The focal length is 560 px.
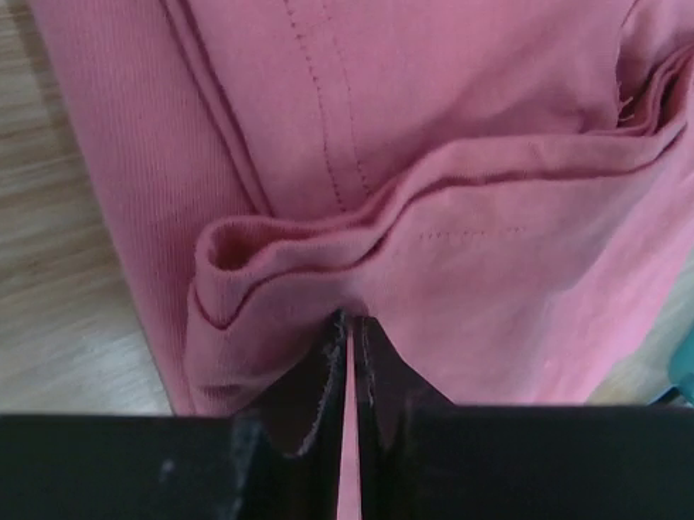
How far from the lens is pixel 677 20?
164mm

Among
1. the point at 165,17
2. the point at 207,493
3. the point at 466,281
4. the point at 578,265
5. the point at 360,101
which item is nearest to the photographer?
the point at 207,493

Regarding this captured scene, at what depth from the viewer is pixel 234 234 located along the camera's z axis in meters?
0.109

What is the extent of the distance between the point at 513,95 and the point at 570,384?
0.608 feet

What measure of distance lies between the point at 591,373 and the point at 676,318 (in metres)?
0.157

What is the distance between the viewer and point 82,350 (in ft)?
0.369

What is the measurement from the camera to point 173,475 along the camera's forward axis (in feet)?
0.105

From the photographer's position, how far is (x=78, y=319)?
0.353ft

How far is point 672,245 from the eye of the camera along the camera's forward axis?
9.89 inches

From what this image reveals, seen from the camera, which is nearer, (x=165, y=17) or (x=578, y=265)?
(x=165, y=17)

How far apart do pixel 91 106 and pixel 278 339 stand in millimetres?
62

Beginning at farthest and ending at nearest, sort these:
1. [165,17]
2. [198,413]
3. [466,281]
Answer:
1. [466,281]
2. [198,413]
3. [165,17]

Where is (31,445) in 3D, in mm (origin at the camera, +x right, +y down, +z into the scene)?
(-19, 11, 33)

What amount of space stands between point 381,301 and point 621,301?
6.30 inches

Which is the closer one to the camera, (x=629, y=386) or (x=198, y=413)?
(x=198, y=413)

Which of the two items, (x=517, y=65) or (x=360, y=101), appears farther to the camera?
(x=517, y=65)

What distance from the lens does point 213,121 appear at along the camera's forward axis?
9.8cm

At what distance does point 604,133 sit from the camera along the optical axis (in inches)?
6.36

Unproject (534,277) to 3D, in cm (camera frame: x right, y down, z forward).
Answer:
(5.9, 0.5, 17.3)

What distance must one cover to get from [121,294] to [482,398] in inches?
5.78

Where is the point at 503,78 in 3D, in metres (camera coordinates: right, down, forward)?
(0.038, -0.044, 0.133)

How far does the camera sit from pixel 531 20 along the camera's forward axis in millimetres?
129

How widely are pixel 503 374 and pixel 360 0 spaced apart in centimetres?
15.1
